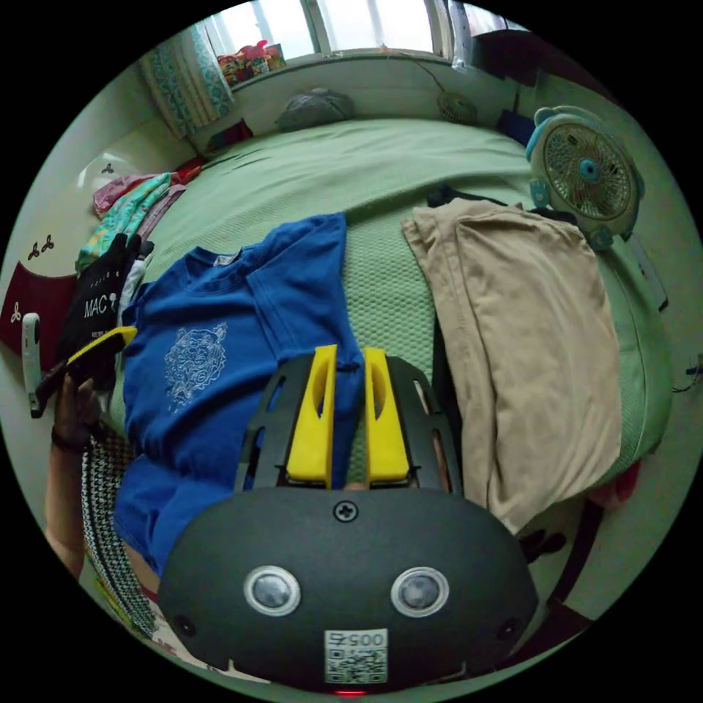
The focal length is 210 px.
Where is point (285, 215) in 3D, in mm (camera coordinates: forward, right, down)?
(313, -125, -258)

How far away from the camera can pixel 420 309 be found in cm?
21.1

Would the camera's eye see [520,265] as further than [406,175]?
No

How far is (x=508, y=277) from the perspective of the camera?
0.164 metres

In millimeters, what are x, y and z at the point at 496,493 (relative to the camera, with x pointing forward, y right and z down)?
(109, 104, 100)

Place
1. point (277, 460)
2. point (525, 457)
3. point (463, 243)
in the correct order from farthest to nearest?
point (463, 243), point (525, 457), point (277, 460)

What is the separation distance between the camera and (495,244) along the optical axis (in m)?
0.174

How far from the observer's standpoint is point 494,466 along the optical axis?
11.8cm

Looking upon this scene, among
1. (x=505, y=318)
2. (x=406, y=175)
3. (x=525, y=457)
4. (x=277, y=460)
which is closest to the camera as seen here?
(x=277, y=460)

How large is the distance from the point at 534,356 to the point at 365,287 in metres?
0.189

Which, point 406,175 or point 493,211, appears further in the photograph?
point 406,175

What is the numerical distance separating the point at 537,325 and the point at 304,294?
0.250m

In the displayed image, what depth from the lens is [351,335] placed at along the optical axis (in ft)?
0.671

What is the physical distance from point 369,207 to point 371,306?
16.7 cm

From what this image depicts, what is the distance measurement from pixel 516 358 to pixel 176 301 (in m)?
0.451

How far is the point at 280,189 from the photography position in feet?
1.128

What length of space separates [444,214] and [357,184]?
0.222 meters

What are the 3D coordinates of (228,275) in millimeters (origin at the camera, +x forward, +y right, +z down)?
(258, -186, -120)

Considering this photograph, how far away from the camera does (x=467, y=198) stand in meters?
0.228

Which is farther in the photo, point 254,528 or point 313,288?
point 313,288

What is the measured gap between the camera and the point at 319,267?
0.235 meters

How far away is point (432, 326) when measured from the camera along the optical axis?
0.665ft

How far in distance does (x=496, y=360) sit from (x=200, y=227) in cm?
60.5
